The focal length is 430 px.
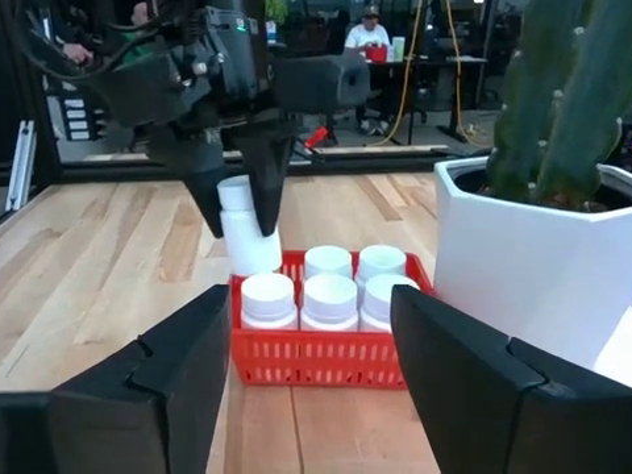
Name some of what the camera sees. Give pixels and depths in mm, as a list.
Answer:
- hexagonal pot (547, 257): 256 mm

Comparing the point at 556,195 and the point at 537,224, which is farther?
the point at 556,195

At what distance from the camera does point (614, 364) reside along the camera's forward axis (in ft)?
1.103

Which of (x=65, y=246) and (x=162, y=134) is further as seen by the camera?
(x=65, y=246)

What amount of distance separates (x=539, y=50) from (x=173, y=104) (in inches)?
8.08

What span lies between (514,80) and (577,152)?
2.18 inches

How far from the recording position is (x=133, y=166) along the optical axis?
724 mm

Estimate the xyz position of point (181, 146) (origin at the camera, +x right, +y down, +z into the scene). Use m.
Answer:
(-0.089, -0.059, 0.276)

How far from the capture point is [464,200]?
0.266 meters

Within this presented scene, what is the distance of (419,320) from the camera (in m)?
0.093

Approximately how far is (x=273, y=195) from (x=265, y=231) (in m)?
0.025

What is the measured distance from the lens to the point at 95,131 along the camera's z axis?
5.965ft

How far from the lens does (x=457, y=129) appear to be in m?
4.304

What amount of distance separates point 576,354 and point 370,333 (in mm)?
136

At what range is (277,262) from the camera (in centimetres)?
30.6

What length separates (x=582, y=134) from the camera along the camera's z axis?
0.836 feet

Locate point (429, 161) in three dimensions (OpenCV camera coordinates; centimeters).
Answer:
(20.1, -13.5, 78.4)
